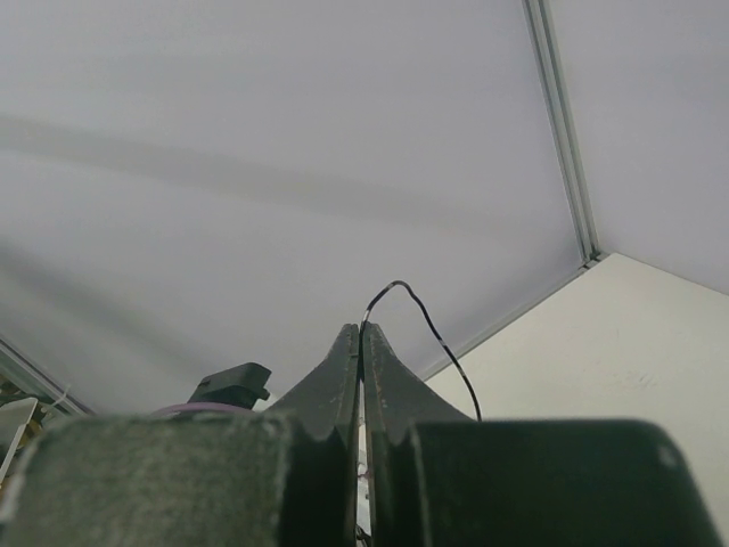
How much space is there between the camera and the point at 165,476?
0.03 metres

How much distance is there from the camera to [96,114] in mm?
597

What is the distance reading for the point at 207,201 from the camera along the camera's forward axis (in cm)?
69.2

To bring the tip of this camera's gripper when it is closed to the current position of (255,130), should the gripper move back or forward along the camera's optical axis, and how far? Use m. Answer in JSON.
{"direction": "forward", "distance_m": 0.528}

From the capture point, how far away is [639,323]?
0.79m

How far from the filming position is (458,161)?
82.4cm

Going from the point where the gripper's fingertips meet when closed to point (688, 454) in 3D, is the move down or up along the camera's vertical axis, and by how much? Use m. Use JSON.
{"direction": "down", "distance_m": 0.218}

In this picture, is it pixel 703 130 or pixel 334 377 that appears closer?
pixel 334 377

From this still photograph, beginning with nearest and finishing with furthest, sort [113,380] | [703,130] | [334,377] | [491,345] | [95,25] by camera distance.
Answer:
[334,377], [95,25], [703,130], [113,380], [491,345]

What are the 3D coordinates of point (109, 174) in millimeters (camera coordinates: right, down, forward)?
(-366, -150, 631)

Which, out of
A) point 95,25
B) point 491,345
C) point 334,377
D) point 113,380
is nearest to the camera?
point 334,377

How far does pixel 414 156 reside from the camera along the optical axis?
2.585 ft

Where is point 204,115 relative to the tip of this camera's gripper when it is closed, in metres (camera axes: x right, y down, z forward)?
(-0.234, -0.257, 0.494)

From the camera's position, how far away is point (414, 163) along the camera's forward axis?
79.3 centimetres

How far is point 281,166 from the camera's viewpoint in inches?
28.07

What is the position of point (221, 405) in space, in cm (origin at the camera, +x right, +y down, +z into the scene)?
(-14.9, 12.9, 45.6)

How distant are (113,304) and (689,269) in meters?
1.00

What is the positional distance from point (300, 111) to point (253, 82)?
0.08 m

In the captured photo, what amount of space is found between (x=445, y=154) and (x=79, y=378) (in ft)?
2.42

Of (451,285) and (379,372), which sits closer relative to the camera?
(379,372)

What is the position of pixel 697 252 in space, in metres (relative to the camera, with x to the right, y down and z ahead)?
(0.576, -0.047, 0.764)

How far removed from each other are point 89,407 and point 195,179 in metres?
0.43

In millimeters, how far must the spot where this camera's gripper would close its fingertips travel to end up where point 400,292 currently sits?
745

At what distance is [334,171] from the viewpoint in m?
0.75

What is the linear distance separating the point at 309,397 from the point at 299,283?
2.384ft

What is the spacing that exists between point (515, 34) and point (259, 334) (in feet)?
2.29
